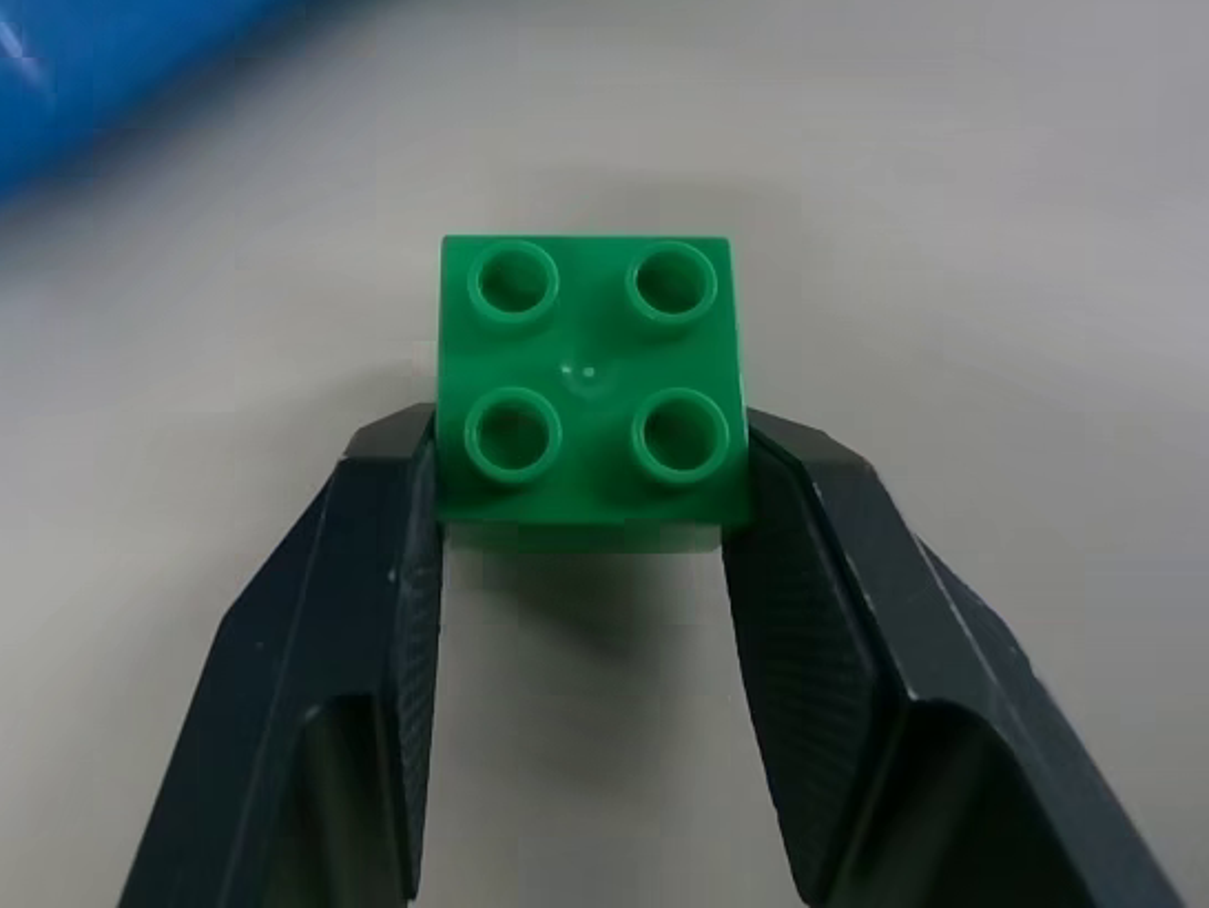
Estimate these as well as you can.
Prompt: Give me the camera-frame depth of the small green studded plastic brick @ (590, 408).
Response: 9.0 cm

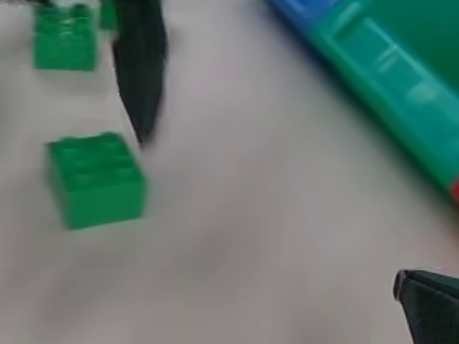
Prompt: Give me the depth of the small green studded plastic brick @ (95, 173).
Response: 23.1 cm

